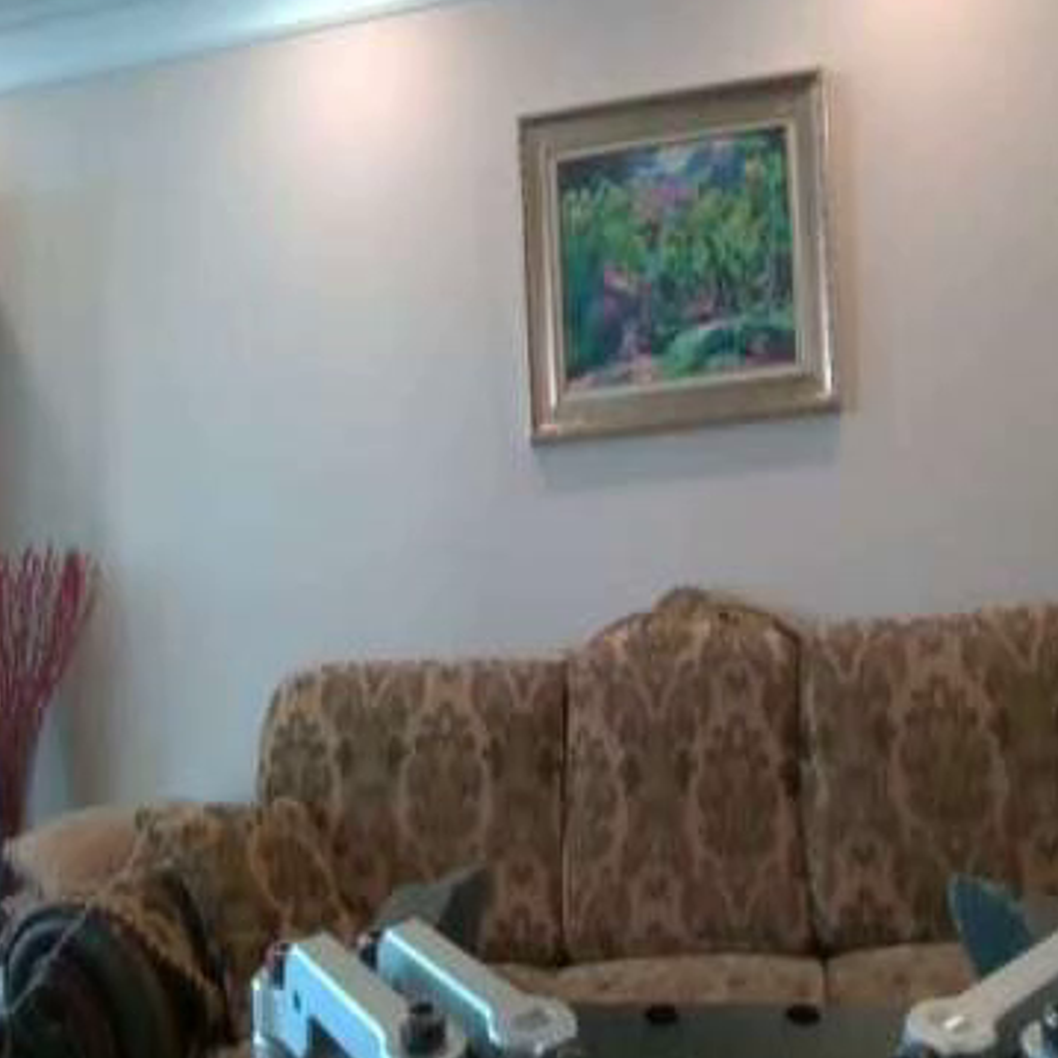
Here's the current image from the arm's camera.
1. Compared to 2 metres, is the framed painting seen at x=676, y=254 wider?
no
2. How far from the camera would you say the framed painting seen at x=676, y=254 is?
2.44 metres
